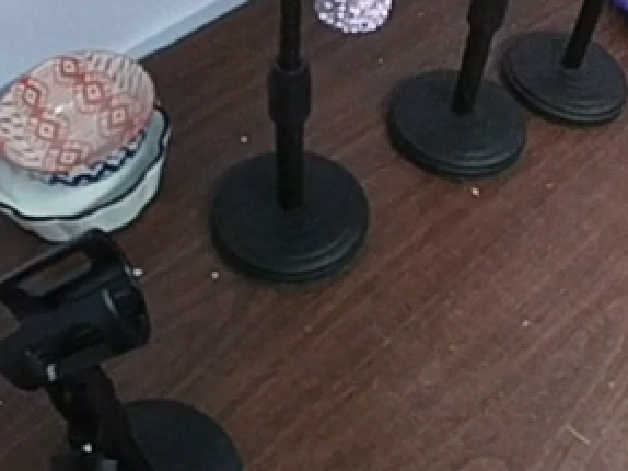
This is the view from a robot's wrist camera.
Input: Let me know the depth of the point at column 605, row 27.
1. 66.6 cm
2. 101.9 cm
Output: 1
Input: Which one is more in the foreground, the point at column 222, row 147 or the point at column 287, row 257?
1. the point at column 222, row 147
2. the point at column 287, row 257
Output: 2
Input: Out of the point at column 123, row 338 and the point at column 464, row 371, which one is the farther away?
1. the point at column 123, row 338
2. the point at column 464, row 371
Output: 2
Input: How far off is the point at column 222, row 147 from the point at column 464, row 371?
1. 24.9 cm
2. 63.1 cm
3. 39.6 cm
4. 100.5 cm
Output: 1
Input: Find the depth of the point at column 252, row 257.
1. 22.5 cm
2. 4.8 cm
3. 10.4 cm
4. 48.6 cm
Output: 4
